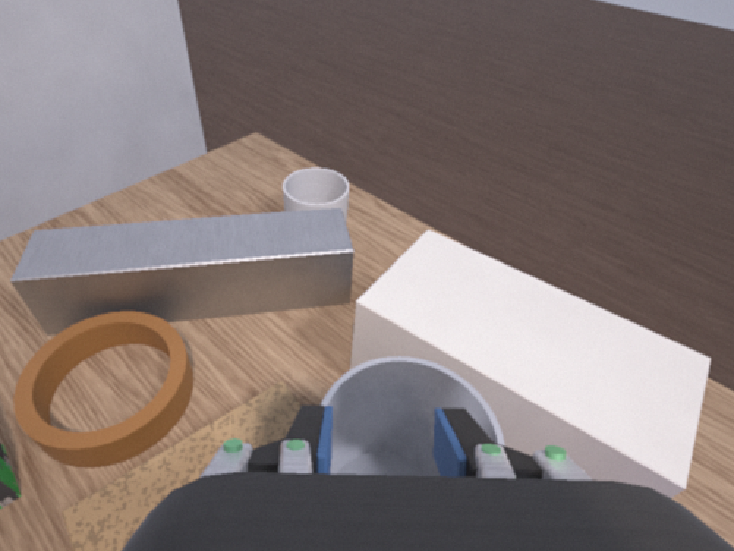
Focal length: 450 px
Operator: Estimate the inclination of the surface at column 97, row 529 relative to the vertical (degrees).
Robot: 90 deg
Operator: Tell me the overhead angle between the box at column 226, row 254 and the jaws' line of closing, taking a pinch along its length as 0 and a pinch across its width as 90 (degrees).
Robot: 11 deg
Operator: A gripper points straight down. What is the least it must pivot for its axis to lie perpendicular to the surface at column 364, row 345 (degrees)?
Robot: 90 deg
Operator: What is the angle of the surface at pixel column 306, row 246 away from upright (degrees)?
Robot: 88 deg
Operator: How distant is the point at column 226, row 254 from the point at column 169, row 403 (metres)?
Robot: 0.099 meters
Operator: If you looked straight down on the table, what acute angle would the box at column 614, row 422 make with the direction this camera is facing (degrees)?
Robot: 60 deg
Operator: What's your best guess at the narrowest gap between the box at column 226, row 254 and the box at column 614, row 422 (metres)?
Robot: 0.038 meters
